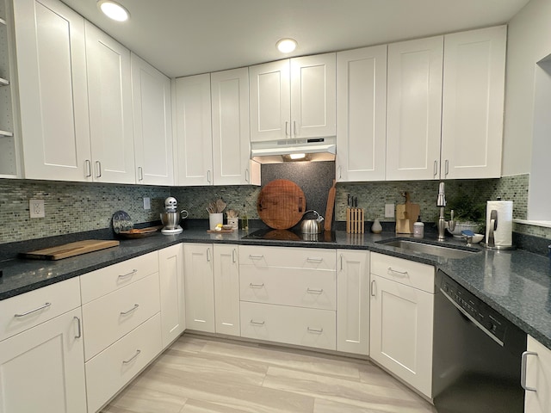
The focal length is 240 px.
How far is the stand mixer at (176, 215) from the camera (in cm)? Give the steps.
Edges: (173, 196), (173, 234)
Physical span ≈ 37.6 cm
Span in the image = 234 − 196 = 38 px
Depth = focal length × physical span ÷ span in the image = 240 × 37.6 ÷ 38 = 237.5 cm
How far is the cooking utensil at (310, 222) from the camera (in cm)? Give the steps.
Edges: (312, 209), (312, 234)
Physical span ≈ 22.1 cm
Span in the image = 234 − 209 = 25 px
Depth = focal length × physical span ÷ span in the image = 240 × 22.1 ÷ 25 = 212.2 cm
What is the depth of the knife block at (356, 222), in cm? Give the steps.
Edges: (355, 207), (355, 234)
Physical span ≈ 24.1 cm
Span in the image = 234 − 207 = 27 px
Depth = focal length × physical span ÷ span in the image = 240 × 24.1 ÷ 27 = 214.2 cm
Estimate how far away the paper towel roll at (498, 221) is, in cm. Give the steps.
Edges: (499, 200), (498, 248)
Physical span ≈ 30.8 cm
Span in the image = √((499 − 498)² + (248 − 200)²) = 48 px
Depth = focal length × physical span ÷ span in the image = 240 × 30.8 ÷ 48 = 154.0 cm
